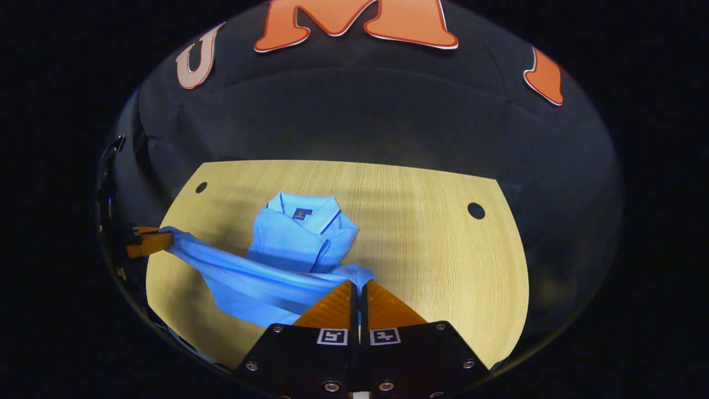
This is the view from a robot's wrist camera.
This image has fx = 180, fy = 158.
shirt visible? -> yes
